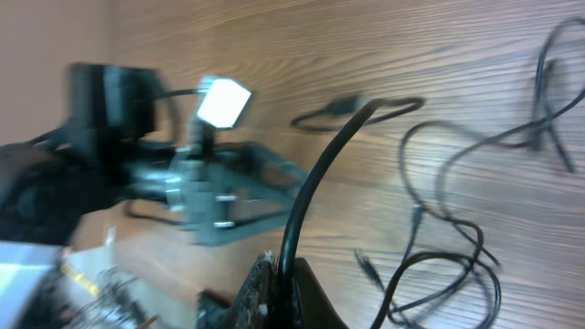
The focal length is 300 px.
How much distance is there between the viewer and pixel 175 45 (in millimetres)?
681

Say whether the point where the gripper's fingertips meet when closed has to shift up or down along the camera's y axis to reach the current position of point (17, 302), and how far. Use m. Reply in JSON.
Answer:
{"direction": "down", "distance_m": 0.068}

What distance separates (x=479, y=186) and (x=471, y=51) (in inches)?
6.71

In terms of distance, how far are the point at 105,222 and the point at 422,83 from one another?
928 mm

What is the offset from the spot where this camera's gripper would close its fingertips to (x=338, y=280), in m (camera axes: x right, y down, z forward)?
(0.080, 0.155, 0.387)

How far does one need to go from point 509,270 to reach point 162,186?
0.407 m

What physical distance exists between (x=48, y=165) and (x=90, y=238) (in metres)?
0.790

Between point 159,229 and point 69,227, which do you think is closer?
point 69,227

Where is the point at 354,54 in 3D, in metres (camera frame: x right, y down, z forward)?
(0.098, -0.167, 0.452)

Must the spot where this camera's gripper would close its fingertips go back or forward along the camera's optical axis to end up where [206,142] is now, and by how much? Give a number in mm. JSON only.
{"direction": "forward", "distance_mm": 165}

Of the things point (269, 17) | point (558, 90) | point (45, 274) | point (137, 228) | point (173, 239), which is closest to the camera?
point (45, 274)

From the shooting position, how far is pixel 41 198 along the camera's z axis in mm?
209

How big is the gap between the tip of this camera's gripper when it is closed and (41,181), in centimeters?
21.1

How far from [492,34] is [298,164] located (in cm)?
32.2

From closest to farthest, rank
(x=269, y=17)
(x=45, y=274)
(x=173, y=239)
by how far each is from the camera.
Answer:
1. (x=45, y=274)
2. (x=269, y=17)
3. (x=173, y=239)

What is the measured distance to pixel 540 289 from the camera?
34.2 cm

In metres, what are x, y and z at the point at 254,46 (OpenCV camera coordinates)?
(-0.066, -0.220, 0.556)

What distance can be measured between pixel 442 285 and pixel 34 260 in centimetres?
44.5

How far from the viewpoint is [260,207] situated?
0.777 ft

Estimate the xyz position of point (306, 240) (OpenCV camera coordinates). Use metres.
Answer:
(0.029, 0.134, 0.512)

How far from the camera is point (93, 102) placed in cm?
23.6

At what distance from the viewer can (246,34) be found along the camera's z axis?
566mm

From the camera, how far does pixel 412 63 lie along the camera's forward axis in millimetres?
407

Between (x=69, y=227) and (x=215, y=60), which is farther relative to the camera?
(x=215, y=60)

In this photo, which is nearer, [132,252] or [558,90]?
[558,90]

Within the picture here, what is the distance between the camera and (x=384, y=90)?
429 mm

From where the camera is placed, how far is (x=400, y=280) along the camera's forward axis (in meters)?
0.428
